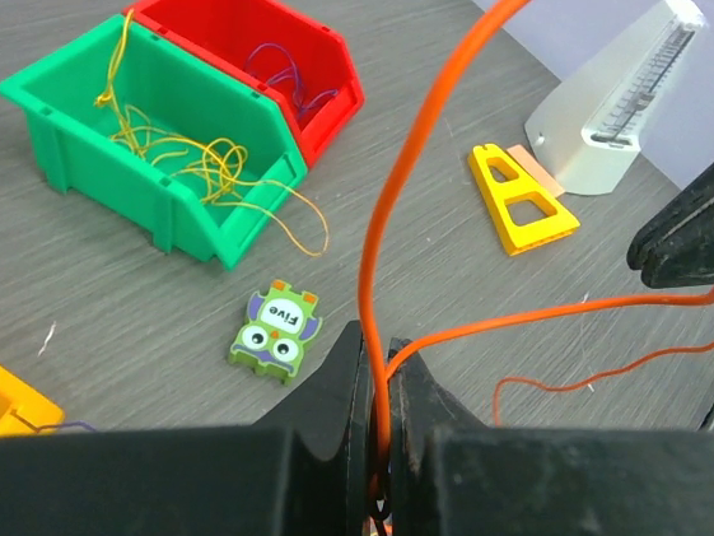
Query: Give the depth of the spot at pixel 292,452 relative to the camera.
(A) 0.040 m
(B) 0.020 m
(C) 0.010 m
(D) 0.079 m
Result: (A) 0.040 m
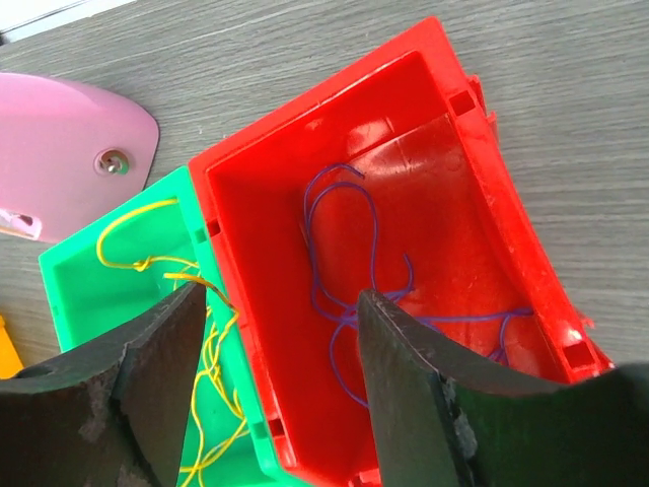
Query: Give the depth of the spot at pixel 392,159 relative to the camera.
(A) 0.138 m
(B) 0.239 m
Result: (B) 0.239 m
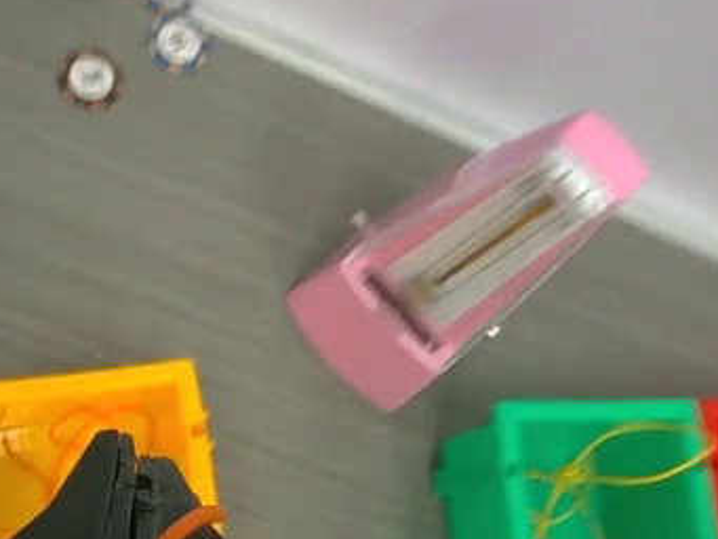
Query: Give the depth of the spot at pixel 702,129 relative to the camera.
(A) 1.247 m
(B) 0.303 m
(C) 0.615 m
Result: (C) 0.615 m
